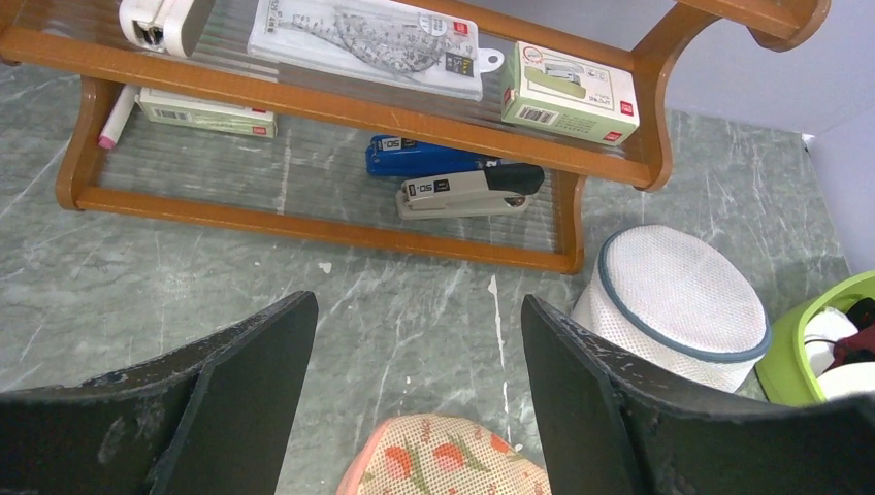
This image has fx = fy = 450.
Prompt: Must the end effector translate rightward to align with the laundry bag near (670, 303)? Answer in JSON.
Response: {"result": true}

Prompt: Must the end effector translate rightward to align with the stapler near (490, 191)? Answer in JSON.
Response: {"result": true}

Prompt: Must the end effector translate rightward to align with the wooden rack near (89, 52)? Answer in JSON.
Response: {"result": false}

Prompt: If the gripper moves 70 millimeters in the direction it points, is it still short of the laundry bag near (670, 303), or not? Answer in JSON.
Response: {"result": true}

